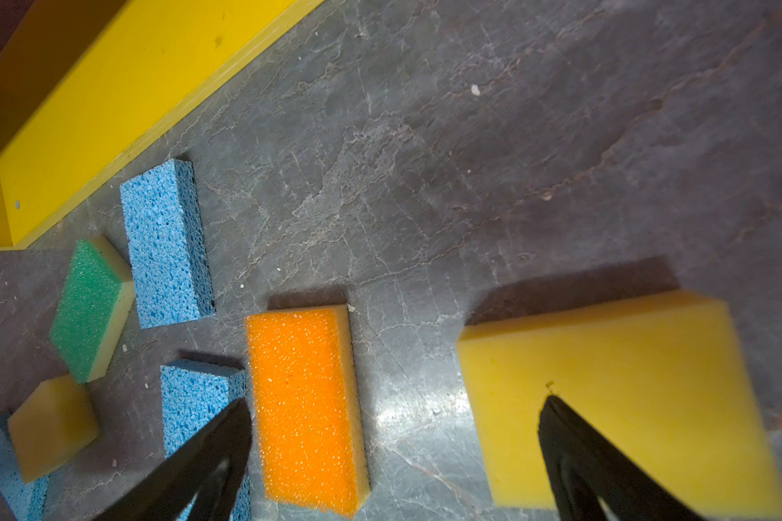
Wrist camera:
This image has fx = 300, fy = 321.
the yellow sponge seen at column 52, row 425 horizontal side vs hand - left
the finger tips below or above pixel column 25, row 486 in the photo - above
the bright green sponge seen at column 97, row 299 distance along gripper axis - 16.2cm
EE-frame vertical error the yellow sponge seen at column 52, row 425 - 19.3cm down
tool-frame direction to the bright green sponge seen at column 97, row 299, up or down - down
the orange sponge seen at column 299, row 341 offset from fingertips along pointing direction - 8.0cm
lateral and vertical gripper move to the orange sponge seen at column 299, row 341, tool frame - 5.4cm left / 4.4cm down
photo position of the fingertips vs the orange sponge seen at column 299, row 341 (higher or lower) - lower
